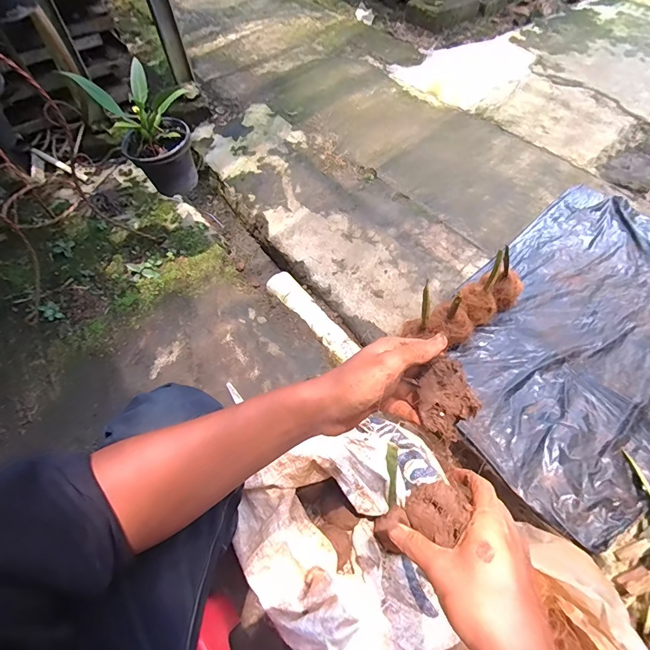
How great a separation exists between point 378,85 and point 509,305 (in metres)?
1.194

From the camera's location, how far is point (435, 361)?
36.7 cm

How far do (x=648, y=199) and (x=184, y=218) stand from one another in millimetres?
1505

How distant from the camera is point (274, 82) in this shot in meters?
1.707

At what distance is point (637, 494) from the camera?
74.9 centimetres

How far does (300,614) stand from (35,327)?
99.4 cm

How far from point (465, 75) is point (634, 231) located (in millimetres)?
982

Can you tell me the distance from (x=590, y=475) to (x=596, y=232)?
0.745 meters

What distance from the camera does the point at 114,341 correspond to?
102.2cm

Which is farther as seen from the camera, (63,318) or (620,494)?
(63,318)

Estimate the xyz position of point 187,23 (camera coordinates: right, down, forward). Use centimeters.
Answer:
(-73.4, -160.9, 205.5)

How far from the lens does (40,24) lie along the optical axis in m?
1.042

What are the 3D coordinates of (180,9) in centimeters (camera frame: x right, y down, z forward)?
(-83.1, -180.9, 221.0)

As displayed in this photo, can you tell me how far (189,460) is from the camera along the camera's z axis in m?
0.321

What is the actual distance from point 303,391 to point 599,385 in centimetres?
85.3

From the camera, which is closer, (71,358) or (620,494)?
(620,494)

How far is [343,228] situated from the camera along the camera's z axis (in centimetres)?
120.1

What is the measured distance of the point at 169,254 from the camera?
1171 millimetres

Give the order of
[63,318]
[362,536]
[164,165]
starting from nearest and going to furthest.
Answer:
[362,536] < [164,165] < [63,318]

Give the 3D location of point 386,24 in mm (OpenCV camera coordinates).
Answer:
(320, -1558, 1998)

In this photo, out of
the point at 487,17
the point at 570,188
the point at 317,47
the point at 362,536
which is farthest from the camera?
the point at 487,17

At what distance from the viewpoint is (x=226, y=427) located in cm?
32.5
